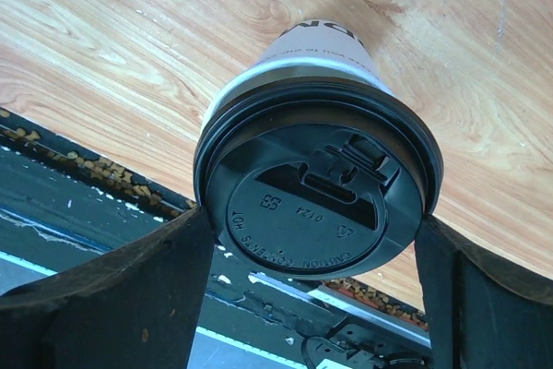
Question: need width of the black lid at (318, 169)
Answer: Approximately 85 mm.

